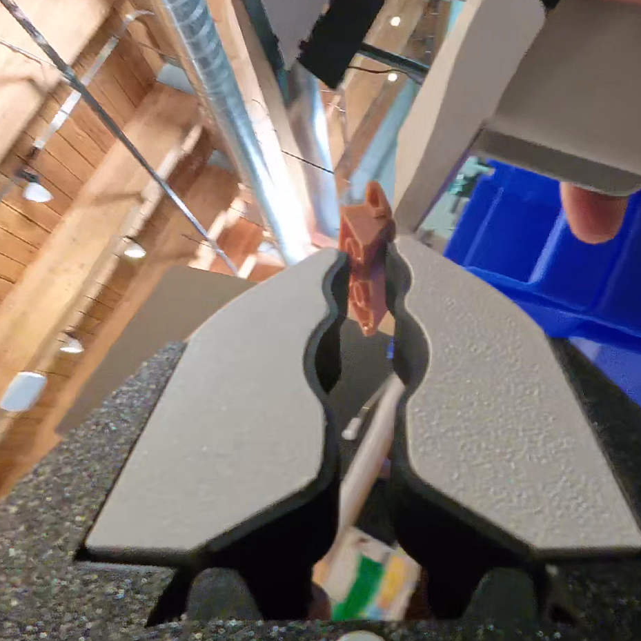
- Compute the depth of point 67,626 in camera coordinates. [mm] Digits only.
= 61
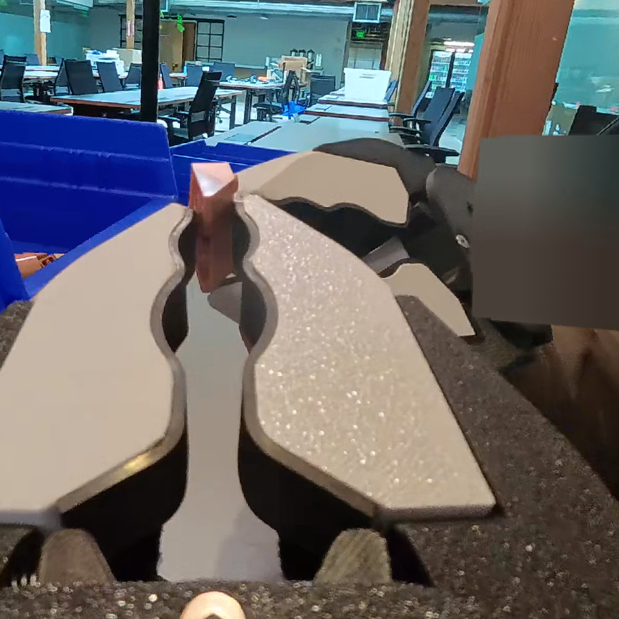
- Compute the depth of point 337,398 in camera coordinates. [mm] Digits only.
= 80
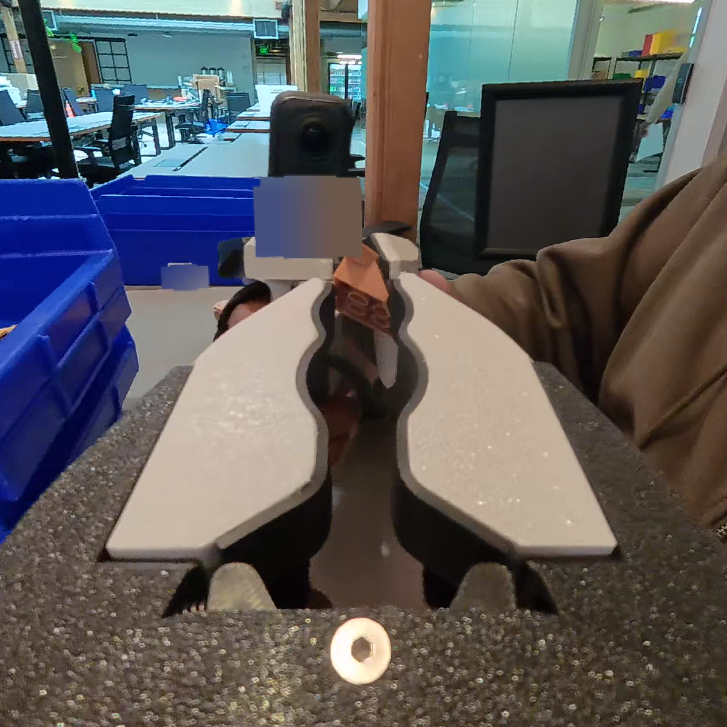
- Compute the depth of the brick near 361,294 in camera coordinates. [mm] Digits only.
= 138
